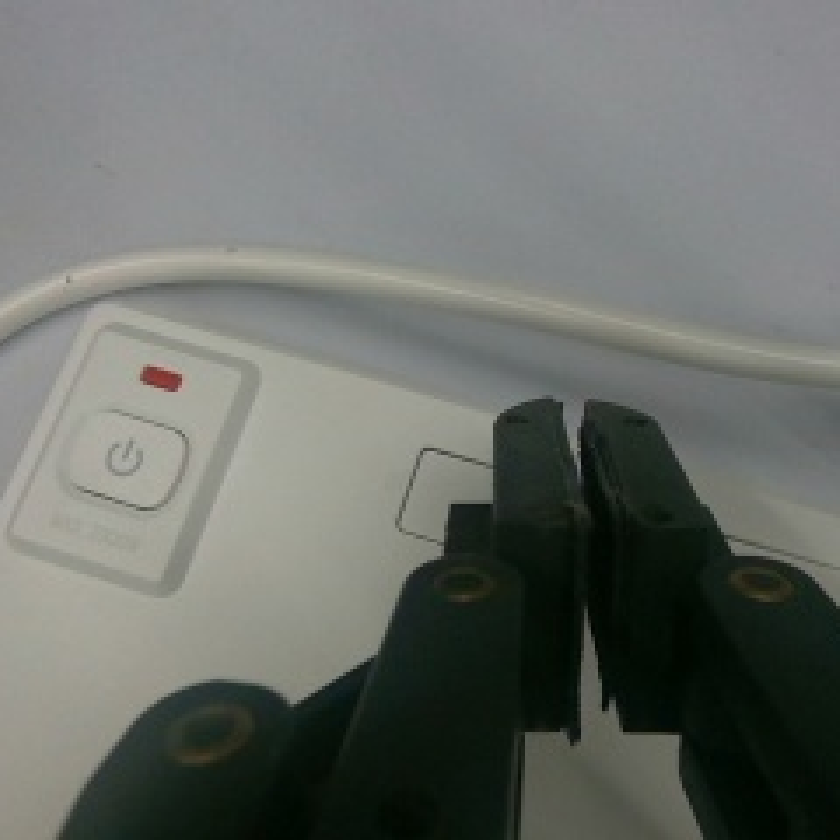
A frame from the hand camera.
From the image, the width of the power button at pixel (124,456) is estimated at 0.012m.
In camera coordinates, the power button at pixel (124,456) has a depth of 0.118m.
